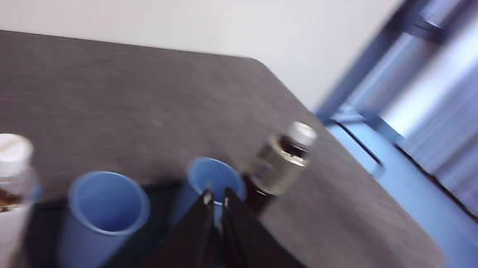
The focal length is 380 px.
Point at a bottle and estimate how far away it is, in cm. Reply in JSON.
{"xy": [283, 157], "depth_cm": 54.5}
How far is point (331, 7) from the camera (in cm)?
134.0
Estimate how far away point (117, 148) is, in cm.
64.6
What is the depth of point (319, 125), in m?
1.11
